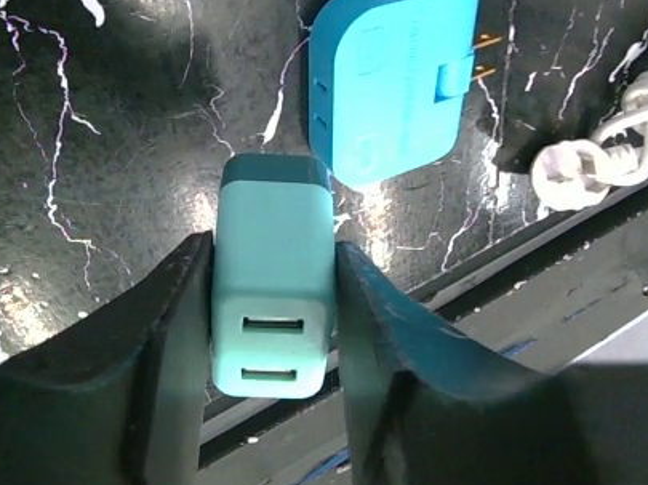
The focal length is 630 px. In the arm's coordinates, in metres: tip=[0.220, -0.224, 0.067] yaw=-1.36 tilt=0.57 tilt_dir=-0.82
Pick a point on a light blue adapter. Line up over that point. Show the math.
Light blue adapter: at (272, 290)
Spot straight below the gripper: (275, 248)
Error right in the picture ≈ -0.010 m
Error up in the picture ≈ 0.006 m (measured parallel to the ground, though from here the point appears below the landing spot)
Picture right, in the arm's axes = (cos(yaw), sin(yaw)) = (cos(-1.36), sin(-1.36)) = (0.209, -0.978)
Picture up, in the arm's axes = (-sin(yaw), cos(yaw)) = (0.978, 0.209)
Move = error right · picture right + error up · picture up = -0.010 · (0.209, -0.978) + 0.006 · (0.978, 0.209) = (0.004, 0.011) m
Goal = tip + move = (0.220, -0.224) + (0.004, 0.011) = (0.224, -0.213) m
Length of the move = √(0.004² + 0.011²) = 0.012 m
Lined up before the move (within 0.02 m)? 0.012 < 0.02, so yes
